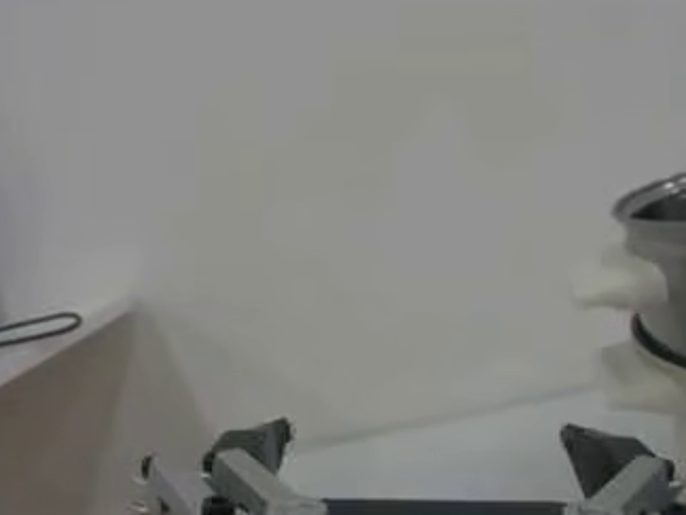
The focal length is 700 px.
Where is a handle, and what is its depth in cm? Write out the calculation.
Pixel: (621, 282)
Endpoints: (574, 277), (663, 277)
Size in pixels = 663 - 574 = 89 px
Physical size ≈ 4.8 cm
Distance from the camera = focal length * physical size / size in pixels = 700 * 4.8 / 89 = 37.8 cm
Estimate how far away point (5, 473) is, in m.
0.779
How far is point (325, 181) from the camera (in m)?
0.693
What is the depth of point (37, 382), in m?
0.755
